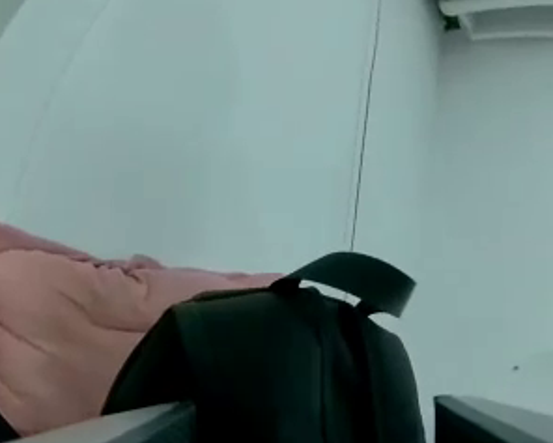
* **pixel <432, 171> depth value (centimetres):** 133.3
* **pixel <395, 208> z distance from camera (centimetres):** 102.9
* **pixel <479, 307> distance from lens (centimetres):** 101.5
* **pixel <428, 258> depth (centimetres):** 122.9
